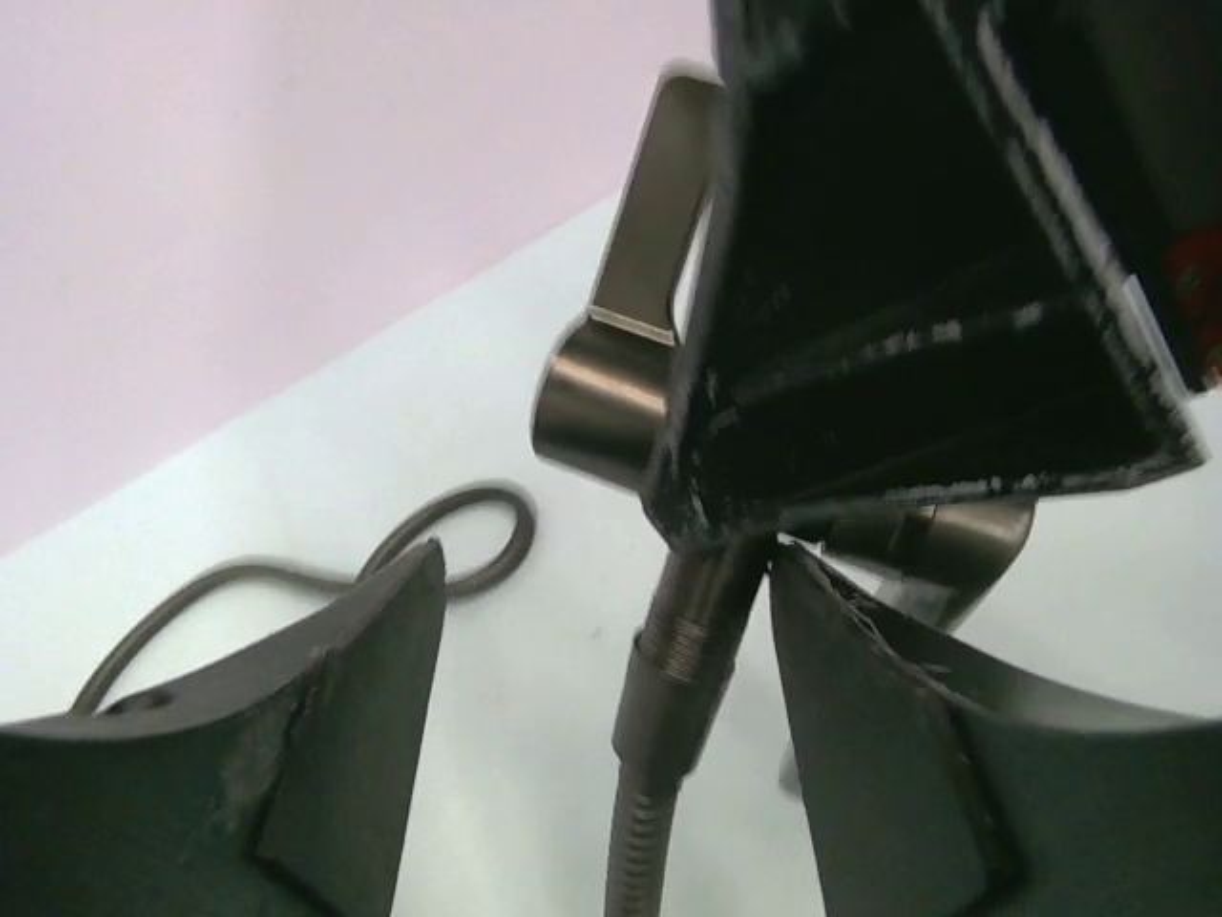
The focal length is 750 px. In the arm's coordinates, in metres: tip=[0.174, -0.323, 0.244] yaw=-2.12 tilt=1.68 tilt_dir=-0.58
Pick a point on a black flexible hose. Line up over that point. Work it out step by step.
Black flexible hose: at (291, 574)
Where the gripper would land: (766, 898)
Offset right in the picture ≈ -0.297 m
Offset up in the picture ≈ 0.224 m
Picture right, in the arm's axes = (cos(yaw), sin(yaw)) = (cos(-2.12), sin(-2.12)) = (-0.522, -0.853)
Picture up, in the arm's axes = (-sin(yaw), cos(yaw)) = (0.853, -0.522)
Move = offset right × picture right + offset up × picture up = -0.297 × (-0.522, -0.853) + 0.224 × (0.853, -0.522) = (0.346, 0.136) m
Goal = tip + move = (0.174, -0.323) + (0.346, 0.136) = (0.520, -0.187) m
Length of the move = √(0.346² + 0.136²) = 0.372 m
Lined up already (within 0.02 m)? 0.372 ≥ 0.02, so no
